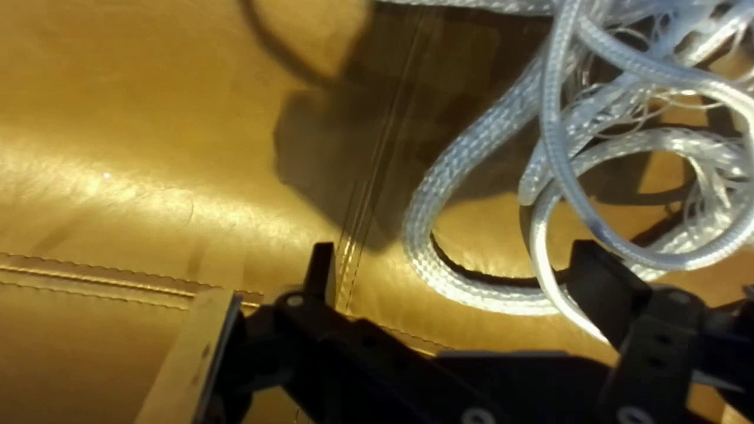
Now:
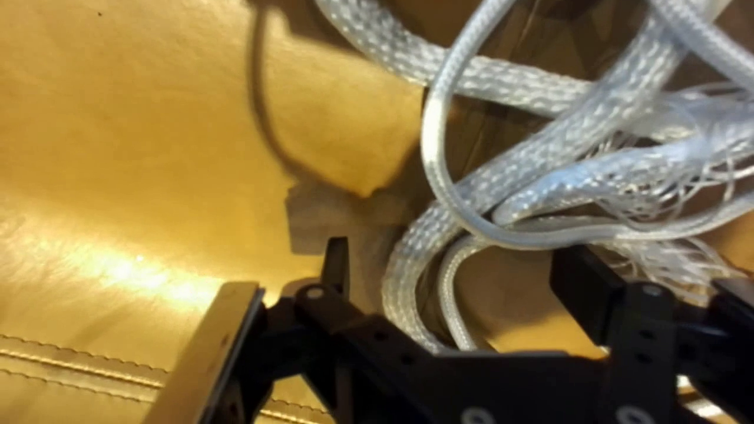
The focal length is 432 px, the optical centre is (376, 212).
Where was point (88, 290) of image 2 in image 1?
[61, 207]
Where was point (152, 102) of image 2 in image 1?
[96, 18]
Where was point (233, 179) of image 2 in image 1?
[187, 94]
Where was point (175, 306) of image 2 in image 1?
[147, 217]
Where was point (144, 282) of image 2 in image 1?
[115, 197]
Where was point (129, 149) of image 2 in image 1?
[80, 68]
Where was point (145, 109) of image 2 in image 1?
[89, 26]
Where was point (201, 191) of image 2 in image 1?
[157, 108]
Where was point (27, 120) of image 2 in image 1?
out of view
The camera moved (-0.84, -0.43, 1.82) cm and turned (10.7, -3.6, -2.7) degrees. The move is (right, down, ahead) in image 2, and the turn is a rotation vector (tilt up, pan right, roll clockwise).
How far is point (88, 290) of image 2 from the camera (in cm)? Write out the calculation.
Match in image 1: (61, 207)
Lens distortion: small
Corrected for the turn = (61, 207) rotated by (-10.7, 3.6, 2.7) degrees = (96, 273)
Shift in y = 273 - 290 = -17 px
Pixels from centre = 273 - 212 = 61 px
Depth = (focal length · move down - pixels from centre · move ahead) / shift = (432 · (-0.43) - 61 · 1.82) / (-17) = (-185.76 - 111.02) / (-17) = -296.78 / (-17) = 17.5 cm
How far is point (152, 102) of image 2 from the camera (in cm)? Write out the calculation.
Match in image 1: (96, 18)
Lens distortion: small
Corrected for the turn = (96, 18) rotated by (-10.7, 3.6, 2.7) degrees = (156, 103)
Shift in x = 156 - 152 = 4 px, too small to triangulate
Estimated depth ≈ 15.5 cm
